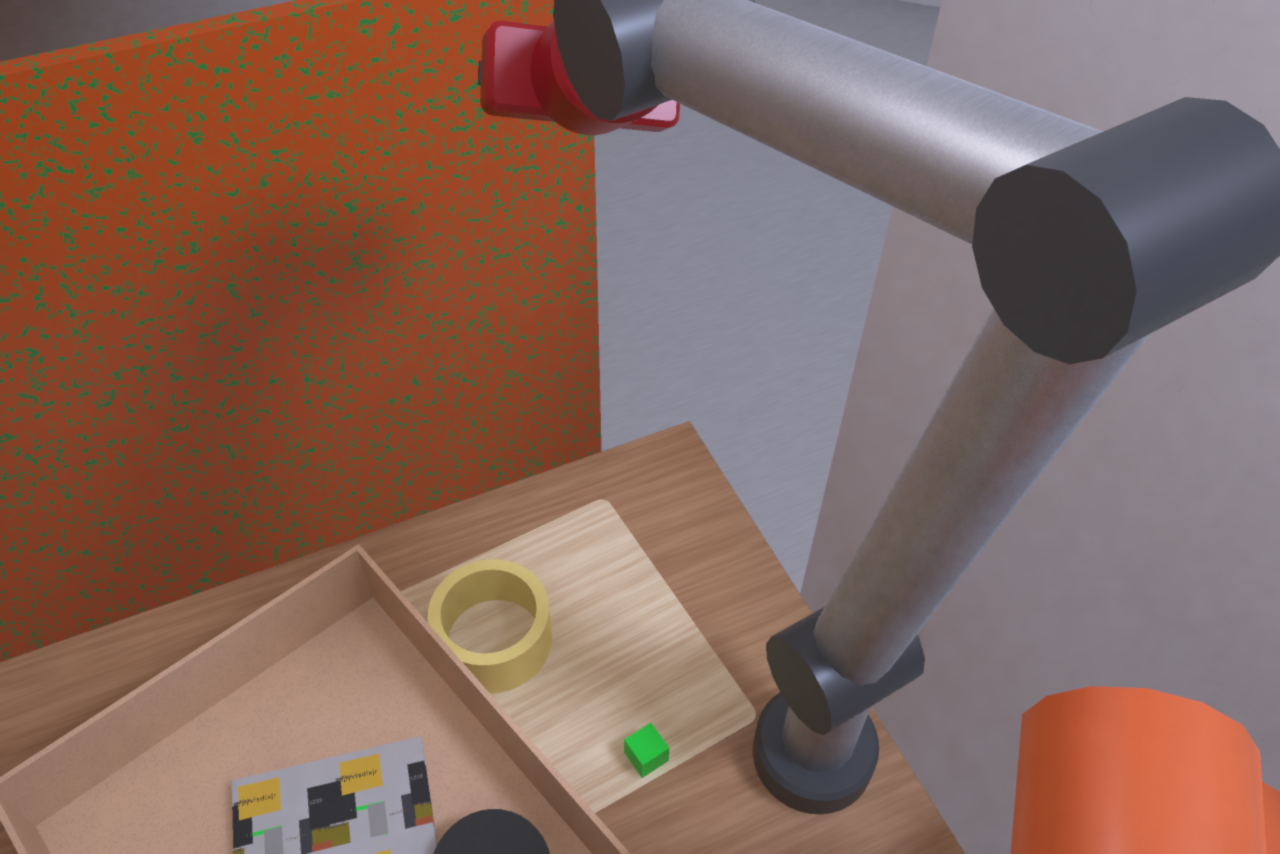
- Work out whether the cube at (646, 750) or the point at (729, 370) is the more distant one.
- The point at (729, 370).
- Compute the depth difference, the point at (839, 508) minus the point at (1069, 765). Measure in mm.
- 861 mm.
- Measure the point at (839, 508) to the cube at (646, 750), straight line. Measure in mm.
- 538 mm.
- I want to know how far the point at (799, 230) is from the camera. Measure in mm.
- 2367 mm.
